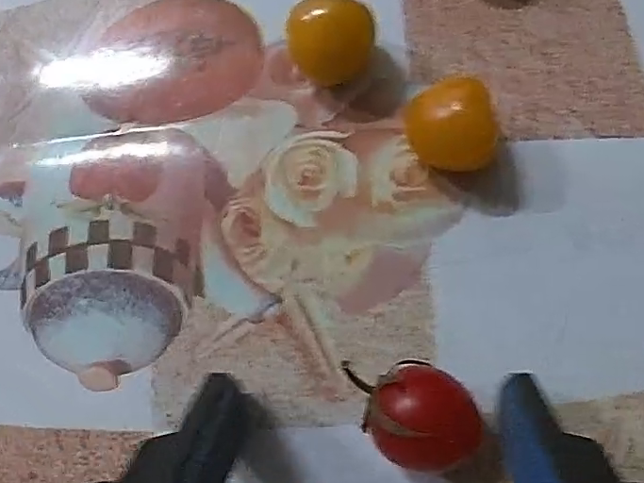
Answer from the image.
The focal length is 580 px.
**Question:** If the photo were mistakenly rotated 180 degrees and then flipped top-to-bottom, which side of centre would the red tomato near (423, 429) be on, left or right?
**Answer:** Left

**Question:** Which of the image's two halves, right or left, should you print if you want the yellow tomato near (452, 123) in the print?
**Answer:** Right

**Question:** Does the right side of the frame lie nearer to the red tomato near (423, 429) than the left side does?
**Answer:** Yes

